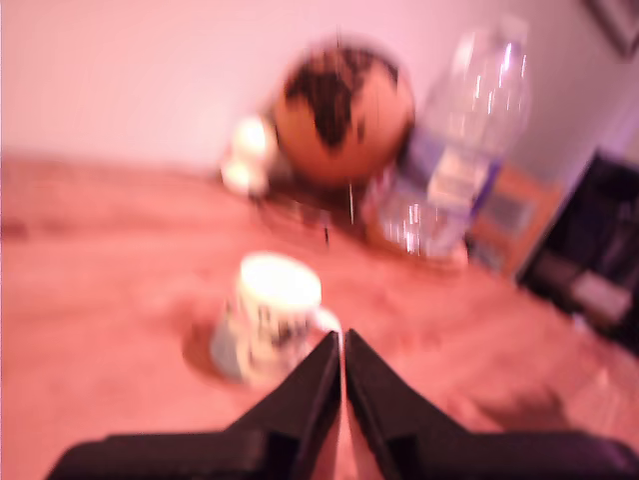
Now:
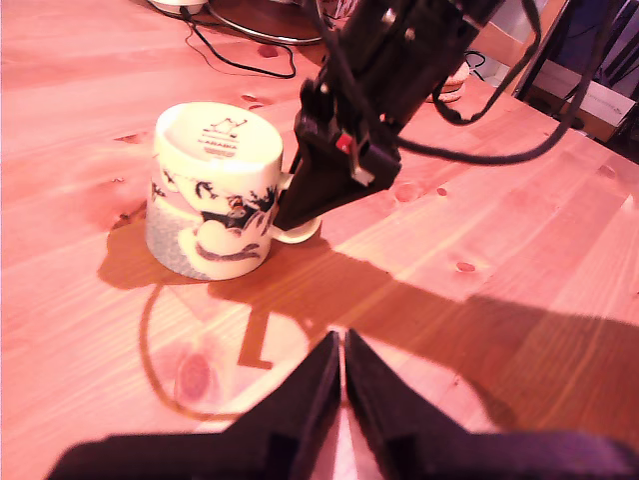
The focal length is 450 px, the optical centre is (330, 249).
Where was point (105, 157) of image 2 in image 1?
[184, 287]
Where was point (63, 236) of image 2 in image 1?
[151, 338]
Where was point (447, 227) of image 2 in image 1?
[441, 372]
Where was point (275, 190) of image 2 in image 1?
[309, 320]
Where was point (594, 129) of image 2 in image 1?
[601, 318]
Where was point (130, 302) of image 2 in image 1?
[192, 391]
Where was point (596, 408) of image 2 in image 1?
out of view
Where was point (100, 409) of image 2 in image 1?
hidden
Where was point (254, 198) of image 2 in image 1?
[294, 322]
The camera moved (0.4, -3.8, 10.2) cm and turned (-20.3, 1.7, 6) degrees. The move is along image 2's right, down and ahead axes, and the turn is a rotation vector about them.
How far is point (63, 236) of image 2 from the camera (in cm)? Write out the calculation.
Match in image 1: (151, 338)
Lens distortion: small
Without the rotation = (151, 338) rotated by (20.3, -1.7, -6) degrees = (140, 196)
Shift in x = 140 − 63 = 77 px
Pixels from centre = 140 − 330 = -190 px
Depth = (focal length × move right − pixels from centre × move ahead) ÷ shift = (450 × 0.4 − (-190) × 10.2) ÷ 77 = (180 − (-1938)) ÷ 77 = 2118 ÷ 77 = 27.5 cm
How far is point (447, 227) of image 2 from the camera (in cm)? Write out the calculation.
Match in image 1: (441, 372)
Lens distortion: small
Without the rotation = (441, 372) rotated by (20.3, -1.7, -6) degrees = (428, 198)
Shift in y = 198 − 227 = -29 px
Pixels from centre = 198 − 249 = -51 px
Depth = (focal length × move down − pixels from centre × move ahead) ÷ shift = (450 × (-3.8) − (-51) × 10.2) ÷ (-29) = (-1710 − (-520.2)) ÷ (-29) = -1189.8 ÷ (-29) = 41.0 cm
